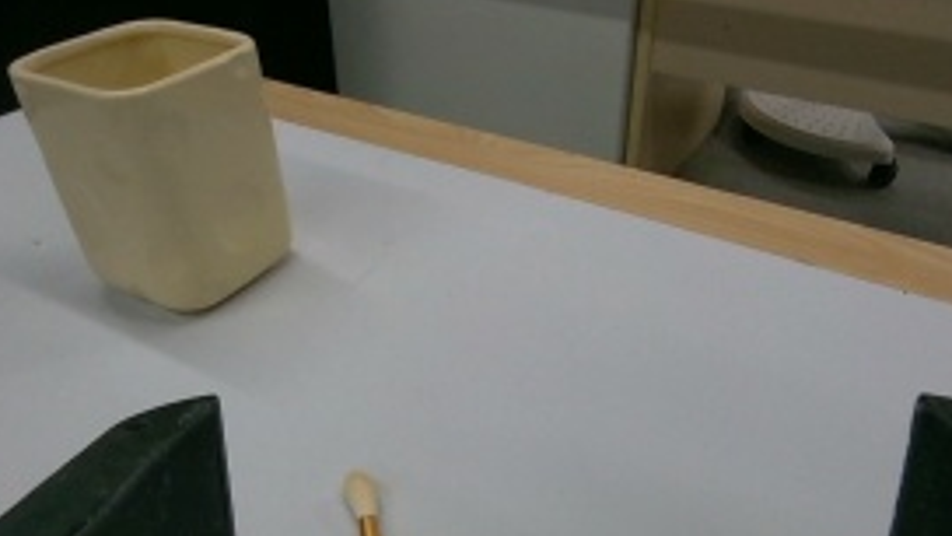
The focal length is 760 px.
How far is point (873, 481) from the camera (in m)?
0.275
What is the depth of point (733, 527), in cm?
26.1
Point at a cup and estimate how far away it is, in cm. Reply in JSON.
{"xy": [141, 92], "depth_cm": 28.9}
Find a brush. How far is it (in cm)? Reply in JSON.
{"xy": [362, 495], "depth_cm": 26.7}
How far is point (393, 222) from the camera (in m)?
0.426
